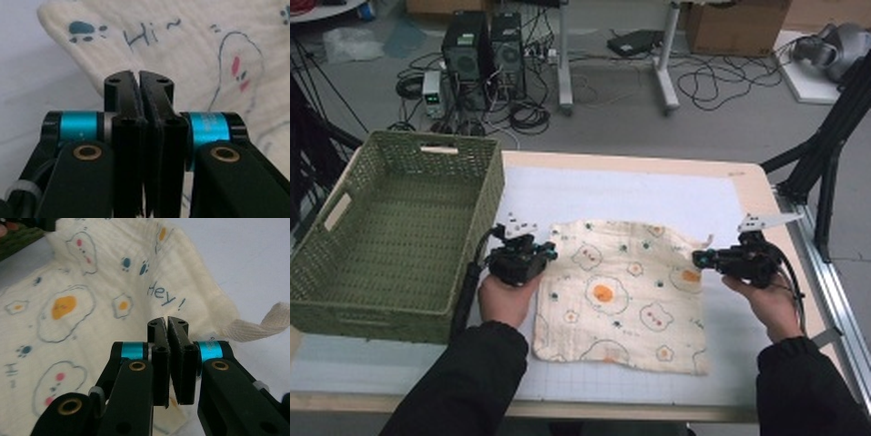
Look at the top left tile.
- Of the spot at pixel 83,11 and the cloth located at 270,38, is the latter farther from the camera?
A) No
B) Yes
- B) Yes
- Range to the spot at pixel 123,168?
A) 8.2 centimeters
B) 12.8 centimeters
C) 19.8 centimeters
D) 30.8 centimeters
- A) 8.2 centimeters
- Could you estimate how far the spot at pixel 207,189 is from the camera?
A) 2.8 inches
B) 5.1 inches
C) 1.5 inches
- A) 2.8 inches
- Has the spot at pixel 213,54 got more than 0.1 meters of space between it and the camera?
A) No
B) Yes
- B) Yes
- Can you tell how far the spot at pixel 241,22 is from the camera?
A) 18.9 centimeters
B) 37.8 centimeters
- A) 18.9 centimeters
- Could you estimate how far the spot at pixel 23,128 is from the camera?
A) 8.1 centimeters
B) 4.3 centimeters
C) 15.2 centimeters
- C) 15.2 centimeters
